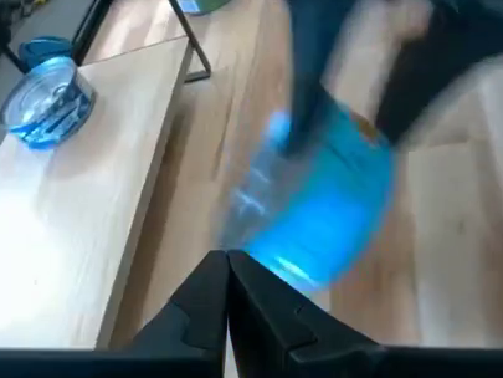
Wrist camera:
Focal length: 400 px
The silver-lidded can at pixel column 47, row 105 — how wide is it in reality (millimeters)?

Around 77 millimeters across.

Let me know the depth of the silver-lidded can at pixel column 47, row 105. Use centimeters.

Maybe 33.7 centimeters.

